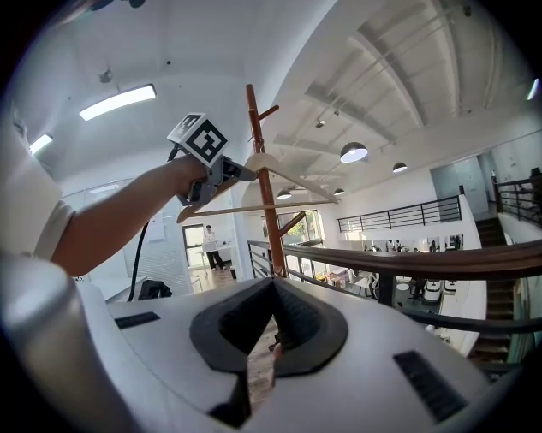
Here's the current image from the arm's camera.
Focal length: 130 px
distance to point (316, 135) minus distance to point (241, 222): 1.0m
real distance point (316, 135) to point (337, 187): 3.4m
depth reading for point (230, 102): 2.1m
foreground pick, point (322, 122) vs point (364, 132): Point (322, 122)
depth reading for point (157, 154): 2.2m
